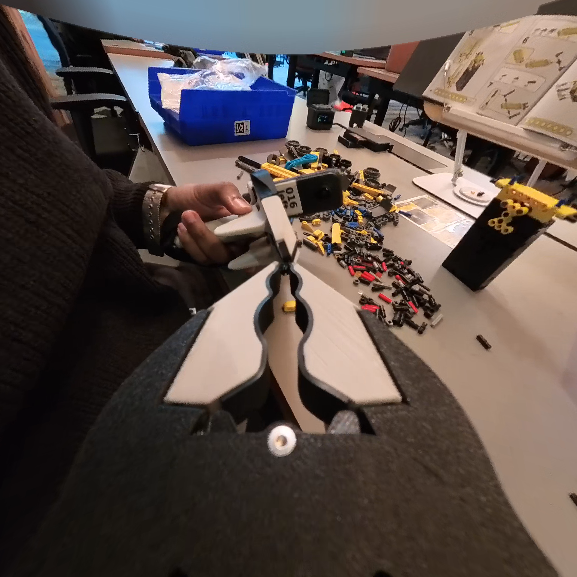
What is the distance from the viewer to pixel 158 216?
269 millimetres

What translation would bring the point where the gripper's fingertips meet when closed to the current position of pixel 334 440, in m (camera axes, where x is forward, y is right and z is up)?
(-0.100, 0.010, -0.047)

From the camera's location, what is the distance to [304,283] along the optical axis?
0.115 metres

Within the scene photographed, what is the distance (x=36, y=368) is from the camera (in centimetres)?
13.1

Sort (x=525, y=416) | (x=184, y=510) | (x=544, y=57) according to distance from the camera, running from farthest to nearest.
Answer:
(x=544, y=57)
(x=525, y=416)
(x=184, y=510)

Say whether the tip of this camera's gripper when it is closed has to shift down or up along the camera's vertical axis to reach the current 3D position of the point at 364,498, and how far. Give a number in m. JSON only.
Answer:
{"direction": "down", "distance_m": 0.053}

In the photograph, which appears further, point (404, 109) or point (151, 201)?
point (404, 109)

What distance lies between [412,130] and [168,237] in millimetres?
4590

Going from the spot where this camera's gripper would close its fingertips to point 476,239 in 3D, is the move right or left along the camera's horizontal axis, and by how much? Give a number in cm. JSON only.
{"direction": "right", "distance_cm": 23.5}

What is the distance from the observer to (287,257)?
0.160 metres

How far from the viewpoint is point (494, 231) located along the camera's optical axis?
0.283m

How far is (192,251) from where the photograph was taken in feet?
0.794

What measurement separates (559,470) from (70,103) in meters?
1.349

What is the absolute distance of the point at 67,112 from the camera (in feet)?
3.779

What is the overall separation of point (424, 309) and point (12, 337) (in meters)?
0.341

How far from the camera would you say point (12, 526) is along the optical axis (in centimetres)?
12.9

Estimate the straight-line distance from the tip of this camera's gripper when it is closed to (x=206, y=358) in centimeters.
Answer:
8.9

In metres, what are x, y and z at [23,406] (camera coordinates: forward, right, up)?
(0.138, -0.151, -0.067)

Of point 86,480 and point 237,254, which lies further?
point 237,254

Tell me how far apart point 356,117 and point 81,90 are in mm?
1403

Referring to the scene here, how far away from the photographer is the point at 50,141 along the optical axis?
15.4 cm

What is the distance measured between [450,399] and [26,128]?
0.788ft

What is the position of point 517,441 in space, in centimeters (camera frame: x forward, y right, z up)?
(19.9, 18.9, -12.6)

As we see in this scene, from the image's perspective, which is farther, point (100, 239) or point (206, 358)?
point (100, 239)

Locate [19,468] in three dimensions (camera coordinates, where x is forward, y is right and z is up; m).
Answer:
(0.134, -0.148, -0.099)

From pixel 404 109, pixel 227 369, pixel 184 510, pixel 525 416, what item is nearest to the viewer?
pixel 184 510

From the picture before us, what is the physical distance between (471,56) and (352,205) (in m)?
0.323
